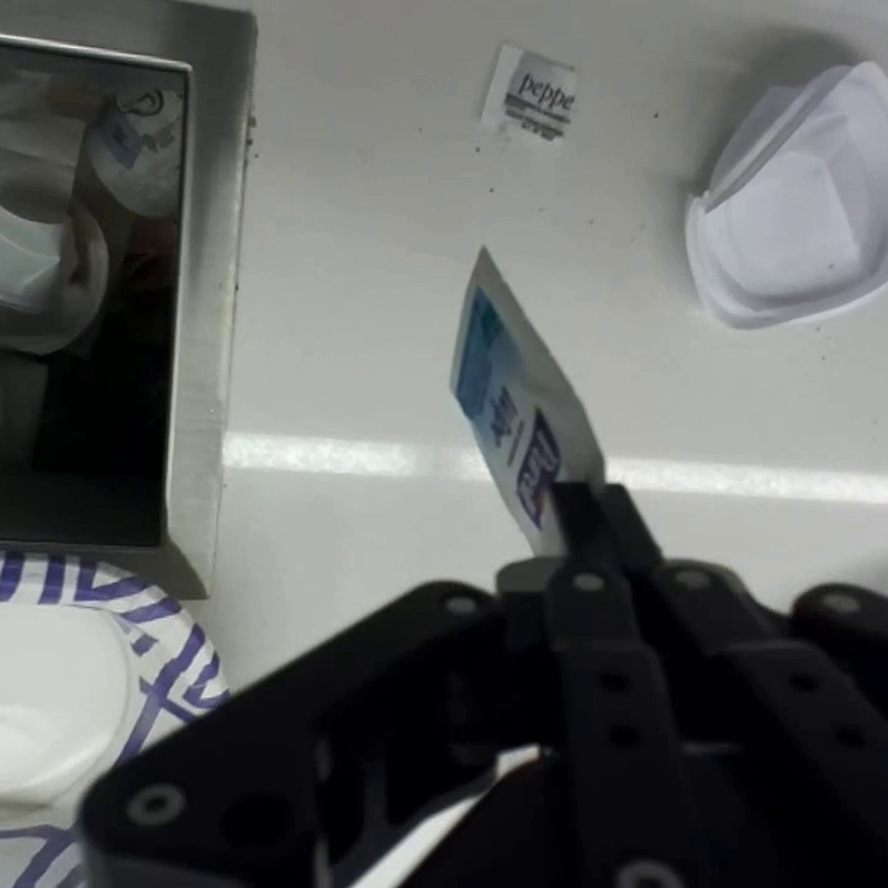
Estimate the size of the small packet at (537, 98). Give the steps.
Real span ≈ 2.8 cm
Endpoints: (490, 84), (573, 109)
Span in pixels = √((573 − 490)² + (109 − 84)²) = 87 px
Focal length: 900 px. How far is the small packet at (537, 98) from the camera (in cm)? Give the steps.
Distance = focal length × real span / span in pixels = 900 × 2.8 / 87 = 29.0 cm
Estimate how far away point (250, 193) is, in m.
0.282
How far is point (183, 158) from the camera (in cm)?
27.5
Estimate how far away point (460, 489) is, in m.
0.323
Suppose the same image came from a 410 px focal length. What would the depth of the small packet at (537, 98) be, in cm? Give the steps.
Distance = focal length × real span / span in pixels = 410 × 2.8 / 87 = 13.2 cm
